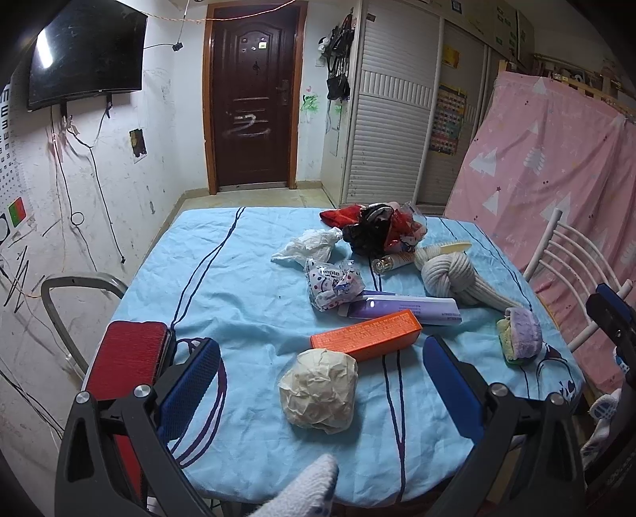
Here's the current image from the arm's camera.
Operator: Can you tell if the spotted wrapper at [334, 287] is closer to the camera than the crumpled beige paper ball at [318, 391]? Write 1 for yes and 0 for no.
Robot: 0
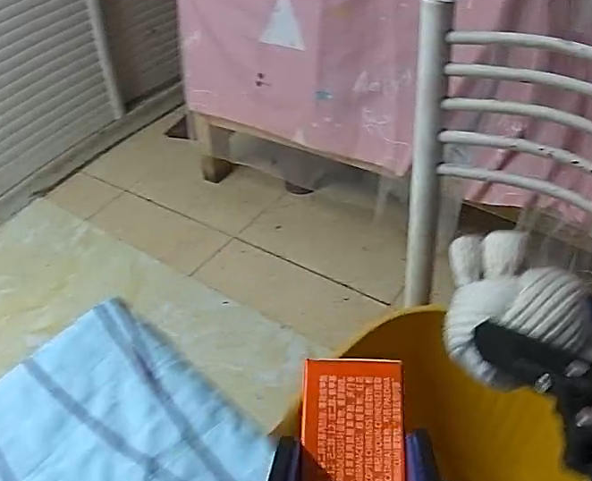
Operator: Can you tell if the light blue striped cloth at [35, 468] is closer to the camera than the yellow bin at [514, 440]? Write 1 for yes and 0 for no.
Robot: 1
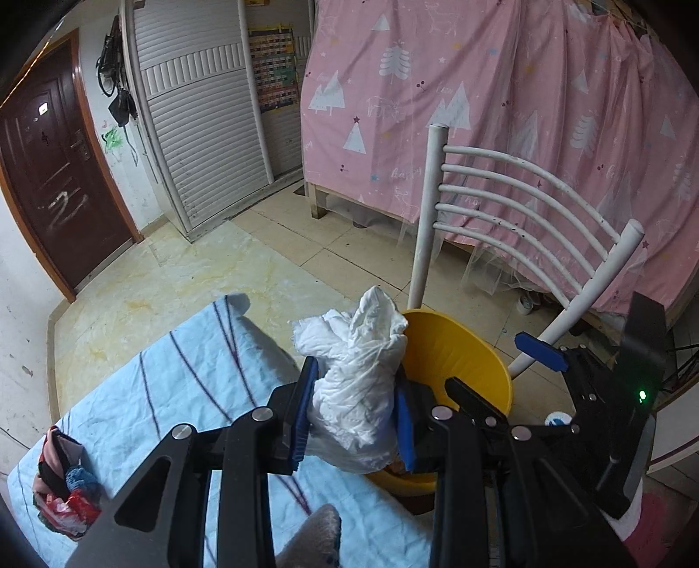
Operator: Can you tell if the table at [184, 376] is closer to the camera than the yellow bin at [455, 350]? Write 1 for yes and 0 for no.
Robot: 1
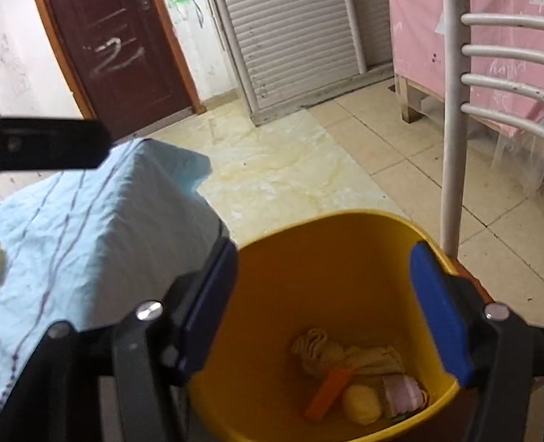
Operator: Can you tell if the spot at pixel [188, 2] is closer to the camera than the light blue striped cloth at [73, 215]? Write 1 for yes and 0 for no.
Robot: 0
